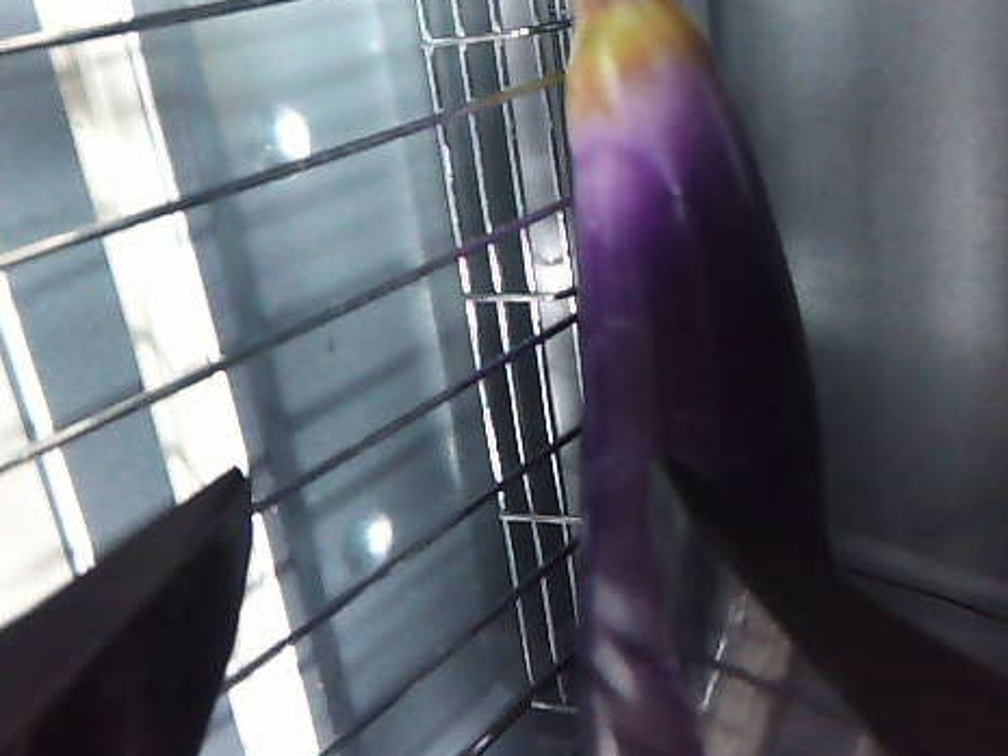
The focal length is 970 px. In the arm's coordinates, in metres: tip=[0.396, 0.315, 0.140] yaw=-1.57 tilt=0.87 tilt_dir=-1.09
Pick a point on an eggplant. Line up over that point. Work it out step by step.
Eggplant: at (686, 395)
Going straight down, the gripper lands at: (65, 401)
Error right in the picture ≈ 0.017 m
Error up in the picture ≈ 0.014 m
Picture right, in the arm's axes = (cos(yaw), sin(yaw)) = (cos(-1.57), sin(-1.57)) = (0.001, -1.000)
Picture up, in the arm's axes = (-sin(yaw), cos(yaw)) = (1.000, 0.001)
Move = error right × picture right + error up × picture up = 0.017 × (0.001, -1.000) + 0.014 × (1.000, 0.001) = (0.014, -0.017) m
Goal = tip + move = (0.396, 0.315) + (0.014, -0.017) = (0.410, 0.298) m
Length of the move = √(0.014² + (-0.017)²) = 0.022 m
Lined up before moving (within 0.02 m)? 0.022 ≥ 0.02, so no
